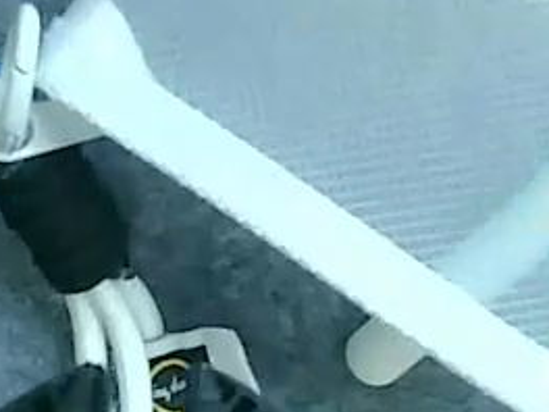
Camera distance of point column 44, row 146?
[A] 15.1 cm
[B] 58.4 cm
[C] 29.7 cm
A
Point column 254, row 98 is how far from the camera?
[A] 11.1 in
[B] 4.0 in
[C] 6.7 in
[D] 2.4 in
C
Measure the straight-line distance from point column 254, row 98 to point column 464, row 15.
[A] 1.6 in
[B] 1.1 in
A
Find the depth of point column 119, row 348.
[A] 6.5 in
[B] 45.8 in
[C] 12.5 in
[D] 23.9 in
A
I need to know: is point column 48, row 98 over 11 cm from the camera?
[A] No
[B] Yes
B
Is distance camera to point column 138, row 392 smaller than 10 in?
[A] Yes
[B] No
A
